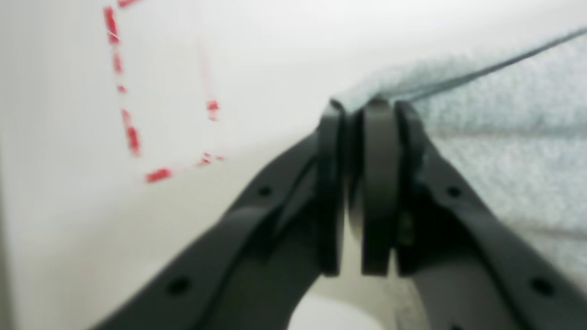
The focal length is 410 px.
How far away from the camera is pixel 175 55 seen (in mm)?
344

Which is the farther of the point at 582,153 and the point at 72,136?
the point at 72,136

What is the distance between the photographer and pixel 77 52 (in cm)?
40.1

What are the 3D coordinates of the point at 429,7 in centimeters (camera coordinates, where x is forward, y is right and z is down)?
(24.8, 8.7, -10.1)

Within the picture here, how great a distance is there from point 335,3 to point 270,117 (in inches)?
3.62

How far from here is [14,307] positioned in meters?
0.400

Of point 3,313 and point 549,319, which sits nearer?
point 549,319

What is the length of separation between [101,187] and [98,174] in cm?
1.1

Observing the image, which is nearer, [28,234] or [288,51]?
[288,51]

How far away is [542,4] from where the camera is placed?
214 mm

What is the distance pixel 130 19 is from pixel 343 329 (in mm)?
307

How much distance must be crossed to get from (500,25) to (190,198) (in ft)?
0.804

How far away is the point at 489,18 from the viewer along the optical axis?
22.8 cm

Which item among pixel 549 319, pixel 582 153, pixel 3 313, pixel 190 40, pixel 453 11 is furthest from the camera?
pixel 3 313

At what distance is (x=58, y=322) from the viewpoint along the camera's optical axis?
0.369 m

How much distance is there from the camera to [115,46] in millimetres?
378

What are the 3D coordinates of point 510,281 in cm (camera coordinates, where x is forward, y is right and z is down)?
(5.9, 3.3, 1.8)

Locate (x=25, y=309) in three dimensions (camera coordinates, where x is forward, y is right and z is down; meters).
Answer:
(0.392, -0.222, 0.122)

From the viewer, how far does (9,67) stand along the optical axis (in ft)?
1.469

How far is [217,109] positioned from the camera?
31.8 cm

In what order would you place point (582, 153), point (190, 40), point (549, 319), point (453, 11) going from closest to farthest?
point (549, 319)
point (582, 153)
point (453, 11)
point (190, 40)

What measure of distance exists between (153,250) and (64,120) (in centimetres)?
15.7

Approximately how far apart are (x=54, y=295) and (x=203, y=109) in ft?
0.665
